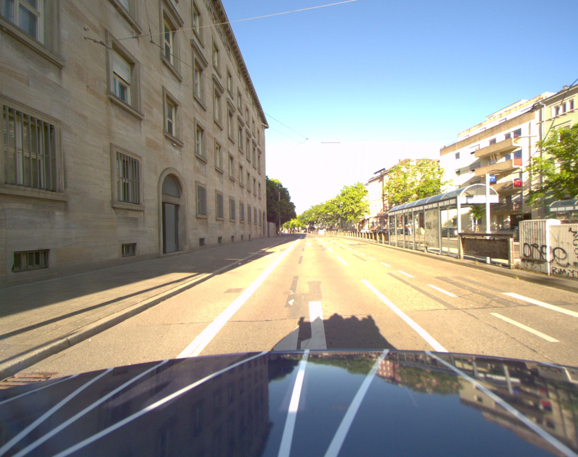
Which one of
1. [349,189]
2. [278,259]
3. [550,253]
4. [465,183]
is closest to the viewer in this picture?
[550,253]

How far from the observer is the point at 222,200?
20673mm

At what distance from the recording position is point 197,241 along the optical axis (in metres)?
16.2

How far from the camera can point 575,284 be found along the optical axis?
16.1 feet

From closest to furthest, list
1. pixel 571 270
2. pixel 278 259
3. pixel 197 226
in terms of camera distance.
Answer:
pixel 571 270 < pixel 278 259 < pixel 197 226

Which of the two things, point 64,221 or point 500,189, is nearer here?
point 64,221

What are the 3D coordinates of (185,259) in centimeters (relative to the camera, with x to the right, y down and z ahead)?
(-535, 163, 1268)

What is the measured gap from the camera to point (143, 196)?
1128 cm

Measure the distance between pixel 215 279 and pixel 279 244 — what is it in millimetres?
17930

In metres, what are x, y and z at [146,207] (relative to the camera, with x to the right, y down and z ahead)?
(-6.50, -0.95, 11.41)

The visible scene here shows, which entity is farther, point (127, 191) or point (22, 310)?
point (127, 191)

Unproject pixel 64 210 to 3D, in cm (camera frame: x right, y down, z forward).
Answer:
(-679, -55, 774)

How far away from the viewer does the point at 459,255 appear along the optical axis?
29.2 feet

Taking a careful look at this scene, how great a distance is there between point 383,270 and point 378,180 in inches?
2386

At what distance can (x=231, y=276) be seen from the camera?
9.12 m

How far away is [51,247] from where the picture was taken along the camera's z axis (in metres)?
7.39

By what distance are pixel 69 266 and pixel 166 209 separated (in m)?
5.81

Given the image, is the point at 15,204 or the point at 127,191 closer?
the point at 15,204

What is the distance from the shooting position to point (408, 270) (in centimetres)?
825

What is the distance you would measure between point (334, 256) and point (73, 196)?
37.5 ft

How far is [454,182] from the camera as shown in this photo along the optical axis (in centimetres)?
3832

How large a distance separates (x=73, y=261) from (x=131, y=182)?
412 cm

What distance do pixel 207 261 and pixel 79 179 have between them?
5862 mm
